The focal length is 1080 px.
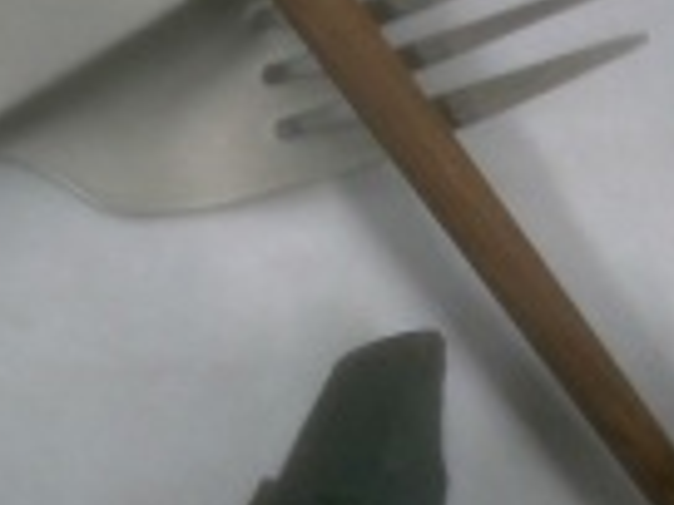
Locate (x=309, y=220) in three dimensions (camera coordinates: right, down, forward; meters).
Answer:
(-0.002, -0.003, 0.119)

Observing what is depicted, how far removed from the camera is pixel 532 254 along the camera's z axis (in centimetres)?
10.8

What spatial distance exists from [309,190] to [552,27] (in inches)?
1.29

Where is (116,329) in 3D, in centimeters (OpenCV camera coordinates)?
(-2.3, 0.8, 11.8)

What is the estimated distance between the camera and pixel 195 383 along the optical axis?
11.8 cm

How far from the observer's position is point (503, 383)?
11.8 centimetres

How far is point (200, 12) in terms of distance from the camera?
0.108 meters

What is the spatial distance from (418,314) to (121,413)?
0.033 meters

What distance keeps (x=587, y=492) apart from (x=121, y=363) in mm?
52

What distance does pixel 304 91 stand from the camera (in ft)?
0.370

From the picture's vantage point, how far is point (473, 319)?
11.8 centimetres

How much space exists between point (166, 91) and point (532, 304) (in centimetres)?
4.2

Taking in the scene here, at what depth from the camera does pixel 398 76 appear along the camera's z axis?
10.3cm

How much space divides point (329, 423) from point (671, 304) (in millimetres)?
54

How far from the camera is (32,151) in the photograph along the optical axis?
0.115 metres

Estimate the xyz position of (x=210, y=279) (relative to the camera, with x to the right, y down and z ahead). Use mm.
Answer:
(-13, 3, 119)

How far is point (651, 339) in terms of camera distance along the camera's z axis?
0.118m
